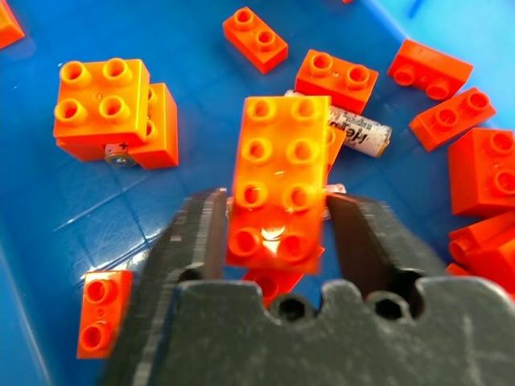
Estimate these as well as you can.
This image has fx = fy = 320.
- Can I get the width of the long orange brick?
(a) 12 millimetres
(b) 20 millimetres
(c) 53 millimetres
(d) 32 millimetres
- (d)
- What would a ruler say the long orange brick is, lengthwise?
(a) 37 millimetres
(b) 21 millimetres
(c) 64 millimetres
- (c)
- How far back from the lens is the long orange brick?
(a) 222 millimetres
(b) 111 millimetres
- (b)
